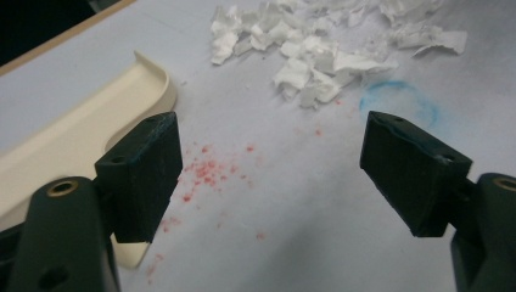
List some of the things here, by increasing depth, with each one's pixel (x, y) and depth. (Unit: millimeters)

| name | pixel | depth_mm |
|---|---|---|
| torn white paper piece | [349, 62] | 199 |
| torn white paper piece | [416, 35] | 204 |
| torn white paper piece | [296, 73] | 206 |
| cream plastic tray | [71, 146] | 217 |
| torn white paper piece | [281, 31] | 235 |
| torn white paper piece | [259, 39] | 238 |
| torn white paper piece | [223, 46] | 244 |
| torn white paper piece | [241, 48] | 246 |

